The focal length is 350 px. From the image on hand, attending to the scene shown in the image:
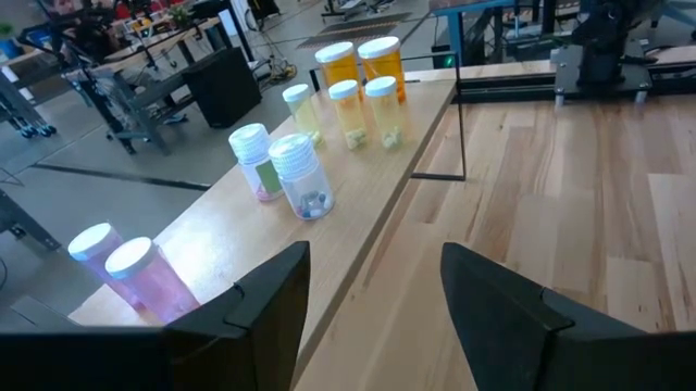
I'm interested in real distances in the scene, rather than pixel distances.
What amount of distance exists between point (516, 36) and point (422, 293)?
96.14 inches

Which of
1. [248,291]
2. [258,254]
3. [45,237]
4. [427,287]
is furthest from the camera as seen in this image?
[45,237]

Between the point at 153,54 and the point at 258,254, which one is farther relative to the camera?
the point at 153,54

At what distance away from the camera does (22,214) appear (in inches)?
86.06

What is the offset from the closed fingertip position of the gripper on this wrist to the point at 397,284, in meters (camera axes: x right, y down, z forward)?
(0.042, 0.075, 0.277)

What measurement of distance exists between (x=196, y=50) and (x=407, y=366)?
12.801ft

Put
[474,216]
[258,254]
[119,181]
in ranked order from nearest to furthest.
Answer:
[258,254]
[474,216]
[119,181]

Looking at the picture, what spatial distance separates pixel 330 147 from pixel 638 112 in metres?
0.47

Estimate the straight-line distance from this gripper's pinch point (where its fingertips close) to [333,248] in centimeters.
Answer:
13.8

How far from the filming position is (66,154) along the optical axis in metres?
3.62

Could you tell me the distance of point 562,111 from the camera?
0.56 m

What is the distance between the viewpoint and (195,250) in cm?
28.4

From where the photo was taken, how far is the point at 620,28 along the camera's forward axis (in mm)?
491

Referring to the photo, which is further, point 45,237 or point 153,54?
point 153,54

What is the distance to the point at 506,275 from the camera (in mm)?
81

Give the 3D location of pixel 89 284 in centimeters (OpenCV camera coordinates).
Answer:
(-140.0, 46.2, 187.2)

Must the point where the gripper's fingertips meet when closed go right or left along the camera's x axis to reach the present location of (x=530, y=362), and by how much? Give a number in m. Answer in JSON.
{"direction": "right", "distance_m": 0.023}

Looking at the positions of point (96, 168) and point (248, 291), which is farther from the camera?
point (96, 168)

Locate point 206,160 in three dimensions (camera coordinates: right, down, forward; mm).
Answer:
(-1099, -291, 2680)

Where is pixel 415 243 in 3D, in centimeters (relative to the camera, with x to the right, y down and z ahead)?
(7.9, 5.5, 42.4)

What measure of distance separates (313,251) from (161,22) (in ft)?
11.70

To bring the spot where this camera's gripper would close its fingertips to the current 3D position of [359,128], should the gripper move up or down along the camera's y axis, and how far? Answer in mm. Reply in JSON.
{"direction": "up", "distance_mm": 86}

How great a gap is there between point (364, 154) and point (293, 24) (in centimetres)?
535.5

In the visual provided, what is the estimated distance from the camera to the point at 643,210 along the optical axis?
1.220 ft

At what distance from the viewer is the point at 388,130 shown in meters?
0.32

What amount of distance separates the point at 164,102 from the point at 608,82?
361.6 centimetres

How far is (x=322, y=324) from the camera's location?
8.03 inches
